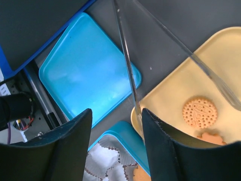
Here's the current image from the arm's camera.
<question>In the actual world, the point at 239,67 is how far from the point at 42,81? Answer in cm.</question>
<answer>37.7 cm</answer>
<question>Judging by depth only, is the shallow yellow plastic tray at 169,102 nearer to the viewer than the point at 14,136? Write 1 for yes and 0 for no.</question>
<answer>1</answer>
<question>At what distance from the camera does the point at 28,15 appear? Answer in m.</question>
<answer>0.313 m</answer>
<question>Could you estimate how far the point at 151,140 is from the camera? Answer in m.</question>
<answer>0.108 m</answer>
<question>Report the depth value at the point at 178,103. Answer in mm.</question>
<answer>244 mm</answer>
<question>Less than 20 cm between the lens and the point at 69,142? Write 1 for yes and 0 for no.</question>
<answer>1</answer>
